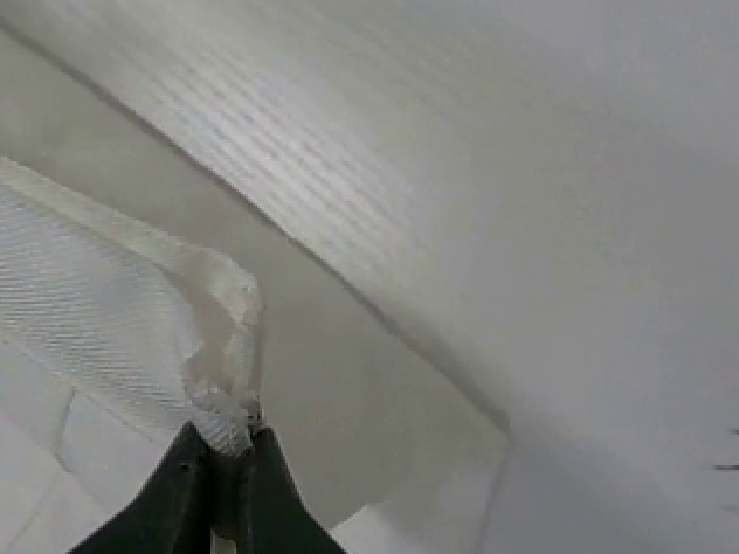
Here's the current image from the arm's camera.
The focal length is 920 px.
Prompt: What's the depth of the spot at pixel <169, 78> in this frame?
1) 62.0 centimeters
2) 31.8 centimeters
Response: 2

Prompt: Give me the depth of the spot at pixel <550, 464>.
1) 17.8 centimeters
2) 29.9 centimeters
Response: 2

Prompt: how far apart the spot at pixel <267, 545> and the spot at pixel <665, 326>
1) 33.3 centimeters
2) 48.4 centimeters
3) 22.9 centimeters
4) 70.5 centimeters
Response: 3

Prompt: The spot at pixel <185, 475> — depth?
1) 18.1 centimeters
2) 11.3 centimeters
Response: 2

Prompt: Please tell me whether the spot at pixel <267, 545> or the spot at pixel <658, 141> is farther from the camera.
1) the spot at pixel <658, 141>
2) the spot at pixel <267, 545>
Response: 1

